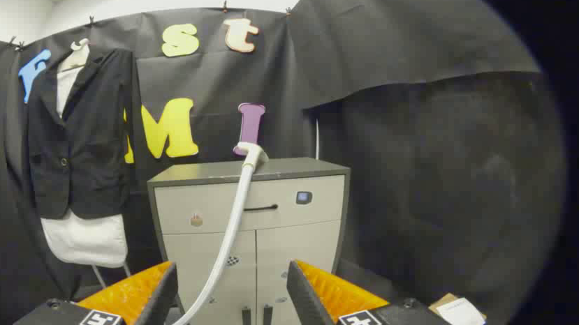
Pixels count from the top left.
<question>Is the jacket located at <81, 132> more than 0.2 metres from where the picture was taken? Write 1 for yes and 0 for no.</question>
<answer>1</answer>
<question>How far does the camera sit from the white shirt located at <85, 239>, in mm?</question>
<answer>Looks like 399 millimetres.</answer>
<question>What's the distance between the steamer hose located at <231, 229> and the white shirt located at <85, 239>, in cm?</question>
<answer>approx 44.9 centimetres</answer>
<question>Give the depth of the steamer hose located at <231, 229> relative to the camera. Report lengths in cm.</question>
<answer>It's 46.6 centimetres away.</answer>
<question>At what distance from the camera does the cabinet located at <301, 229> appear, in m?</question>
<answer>That's 0.577 metres.</answer>
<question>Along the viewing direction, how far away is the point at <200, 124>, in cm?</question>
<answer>It's 98.2 centimetres away.</answer>
